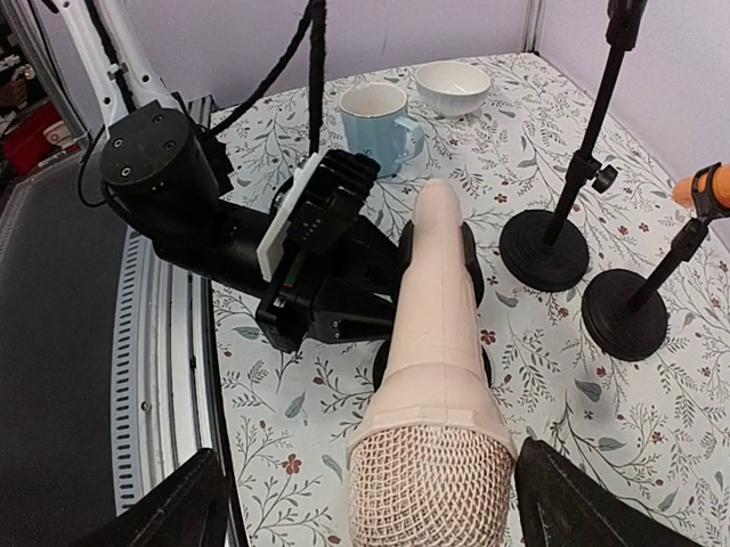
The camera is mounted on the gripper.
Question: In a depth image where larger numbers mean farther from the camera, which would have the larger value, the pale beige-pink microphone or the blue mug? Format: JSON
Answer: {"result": "the blue mug"}

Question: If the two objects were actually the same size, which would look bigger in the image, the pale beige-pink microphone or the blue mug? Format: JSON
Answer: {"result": "the pale beige-pink microphone"}

